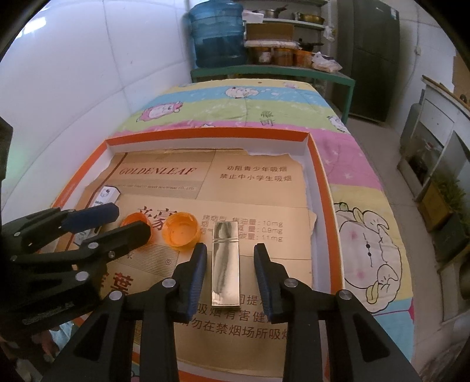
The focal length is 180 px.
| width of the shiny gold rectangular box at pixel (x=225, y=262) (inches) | 0.7 |
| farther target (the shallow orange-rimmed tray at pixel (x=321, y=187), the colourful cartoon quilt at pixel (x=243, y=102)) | colourful cartoon quilt |
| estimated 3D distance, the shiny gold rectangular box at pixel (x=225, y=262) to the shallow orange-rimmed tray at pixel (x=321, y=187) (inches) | 3.9 |
